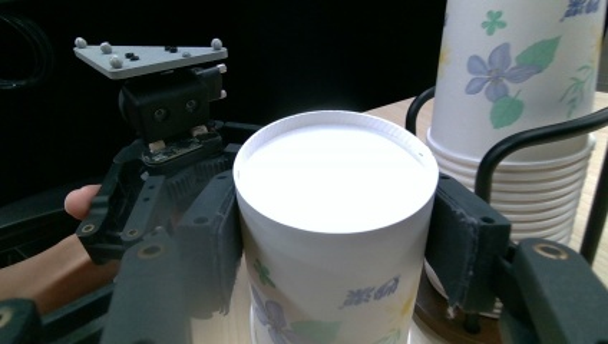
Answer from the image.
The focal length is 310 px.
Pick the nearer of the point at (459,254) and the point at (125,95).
The point at (459,254)

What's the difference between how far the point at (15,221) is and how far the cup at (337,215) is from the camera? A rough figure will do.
12 inches

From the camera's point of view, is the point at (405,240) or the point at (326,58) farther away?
The point at (326,58)

